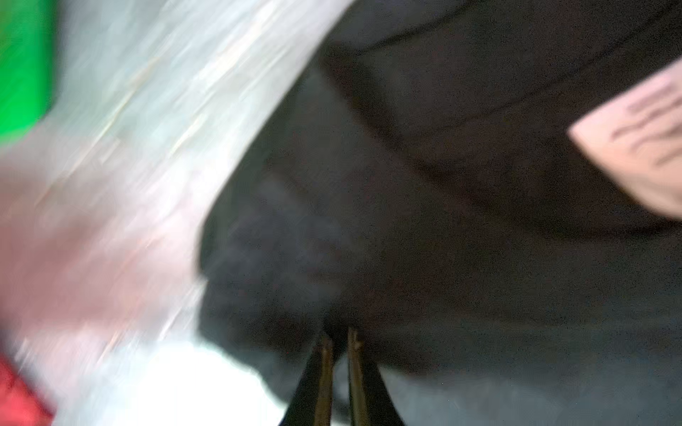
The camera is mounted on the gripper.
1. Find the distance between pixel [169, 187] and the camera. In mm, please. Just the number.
114
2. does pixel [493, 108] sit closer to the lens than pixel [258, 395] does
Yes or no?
yes
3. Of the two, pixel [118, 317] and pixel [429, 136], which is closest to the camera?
pixel [429, 136]
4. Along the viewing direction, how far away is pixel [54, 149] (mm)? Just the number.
125
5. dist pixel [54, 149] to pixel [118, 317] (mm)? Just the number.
107
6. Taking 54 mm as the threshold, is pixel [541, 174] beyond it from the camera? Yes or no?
yes
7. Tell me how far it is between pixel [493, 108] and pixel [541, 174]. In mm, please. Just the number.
23
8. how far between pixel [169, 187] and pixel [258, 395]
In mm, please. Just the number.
130
